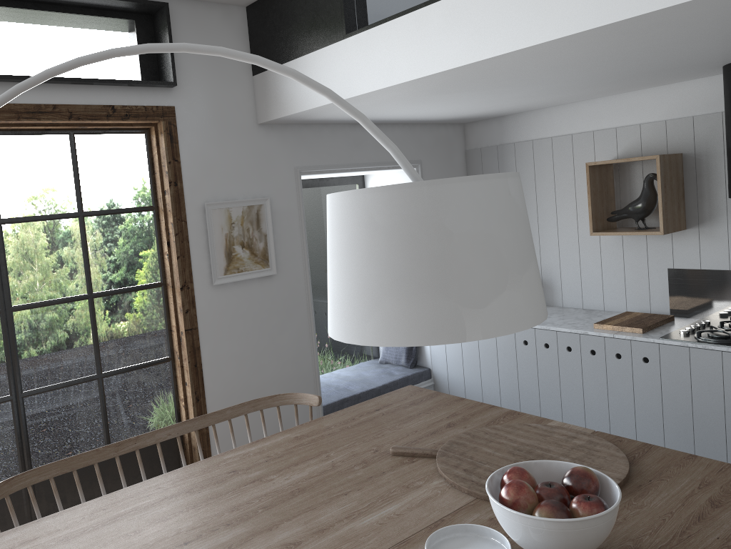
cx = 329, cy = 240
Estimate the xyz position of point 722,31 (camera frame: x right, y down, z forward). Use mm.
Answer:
(1476, -783, 2368)

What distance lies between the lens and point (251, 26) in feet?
12.2

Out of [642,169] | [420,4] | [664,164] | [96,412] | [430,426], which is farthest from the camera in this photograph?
[642,169]

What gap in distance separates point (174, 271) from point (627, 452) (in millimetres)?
2409

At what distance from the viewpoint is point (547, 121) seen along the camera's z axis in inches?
173

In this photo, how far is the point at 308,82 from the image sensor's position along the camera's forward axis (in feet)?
4.25

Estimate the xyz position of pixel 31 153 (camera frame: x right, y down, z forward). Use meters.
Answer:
(-1.49, -0.44, 3.16)

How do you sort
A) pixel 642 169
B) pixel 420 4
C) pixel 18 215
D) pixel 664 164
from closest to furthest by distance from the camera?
pixel 420 4, pixel 18 215, pixel 664 164, pixel 642 169

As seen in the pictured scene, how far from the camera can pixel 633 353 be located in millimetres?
3503

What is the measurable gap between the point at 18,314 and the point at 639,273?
3.62 metres

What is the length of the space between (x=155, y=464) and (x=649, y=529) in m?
2.70

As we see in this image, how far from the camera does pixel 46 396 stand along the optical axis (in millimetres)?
3203

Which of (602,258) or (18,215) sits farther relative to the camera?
(602,258)

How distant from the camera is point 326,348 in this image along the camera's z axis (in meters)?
4.88

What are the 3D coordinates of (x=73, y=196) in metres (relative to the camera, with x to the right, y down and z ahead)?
(-1.33, -0.23, 3.29)

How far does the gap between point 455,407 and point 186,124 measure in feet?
6.84

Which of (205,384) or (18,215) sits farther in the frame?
(205,384)

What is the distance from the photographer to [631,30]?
2197 mm

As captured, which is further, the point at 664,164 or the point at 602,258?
the point at 602,258

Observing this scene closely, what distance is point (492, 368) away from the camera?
4289 mm

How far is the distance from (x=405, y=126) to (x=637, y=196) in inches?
63.3

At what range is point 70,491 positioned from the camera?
3.28 metres

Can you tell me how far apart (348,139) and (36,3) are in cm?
199
